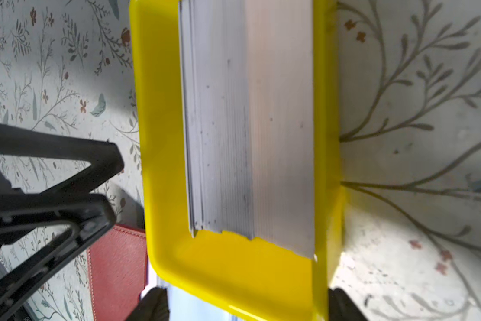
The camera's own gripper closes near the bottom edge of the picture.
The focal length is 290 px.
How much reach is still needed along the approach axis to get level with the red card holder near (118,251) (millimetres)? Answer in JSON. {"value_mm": 96}
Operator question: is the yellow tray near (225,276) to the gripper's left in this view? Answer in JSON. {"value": true}
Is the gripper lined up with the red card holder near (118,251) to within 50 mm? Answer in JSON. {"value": false}
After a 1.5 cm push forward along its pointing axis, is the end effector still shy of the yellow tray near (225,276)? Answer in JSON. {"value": true}
